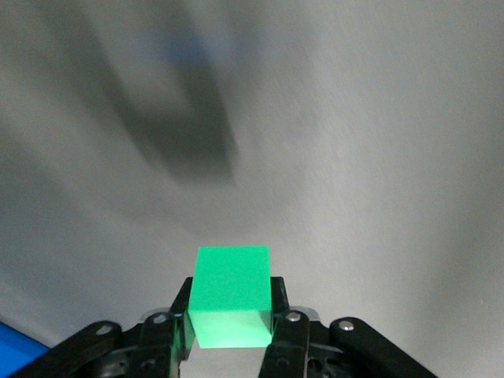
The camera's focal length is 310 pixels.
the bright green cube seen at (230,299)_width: 34 millimetres
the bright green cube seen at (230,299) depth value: 128 millimetres
